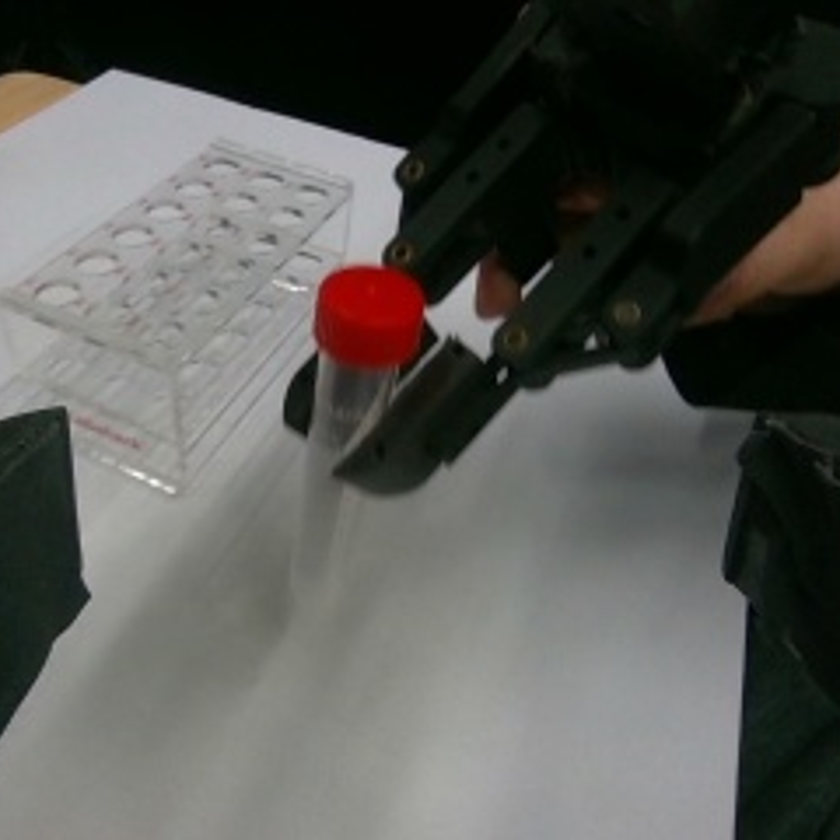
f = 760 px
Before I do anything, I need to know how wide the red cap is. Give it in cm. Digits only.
2
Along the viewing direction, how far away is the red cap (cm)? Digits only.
14
